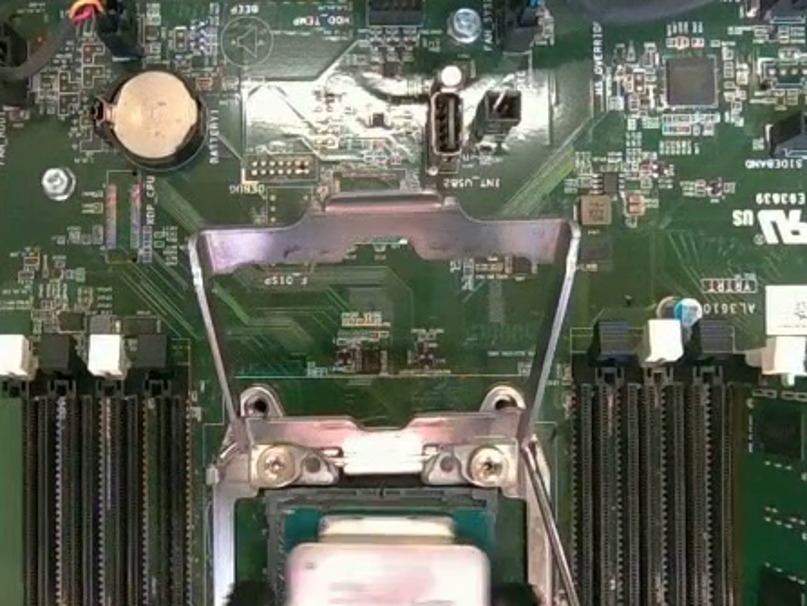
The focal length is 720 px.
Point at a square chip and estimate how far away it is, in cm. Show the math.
Location: (690, 76)
Edge pixels: (666, 81), (715, 81)
Size in pixels = 715 - 666 = 49 px
Actual size ~ 1.1 cm
Distance from the camera = focal length * actual size / size in pixels = 720 * 1.1 / 49 = 16.2 cm
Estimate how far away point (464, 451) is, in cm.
15.7
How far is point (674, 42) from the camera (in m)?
0.164
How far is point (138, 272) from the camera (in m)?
0.166
